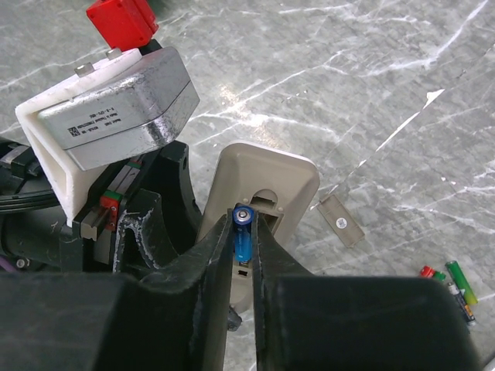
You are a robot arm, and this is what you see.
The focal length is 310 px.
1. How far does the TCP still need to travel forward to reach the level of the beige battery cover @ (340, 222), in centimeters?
About 9.5cm.
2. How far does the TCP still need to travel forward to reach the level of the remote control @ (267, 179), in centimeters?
About 0.9cm.
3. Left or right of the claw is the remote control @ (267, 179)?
I'd say right.
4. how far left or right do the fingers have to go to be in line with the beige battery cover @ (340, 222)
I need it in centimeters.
Maybe 9.8cm to the right.
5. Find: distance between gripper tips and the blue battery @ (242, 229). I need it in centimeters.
Close to 0.4cm.
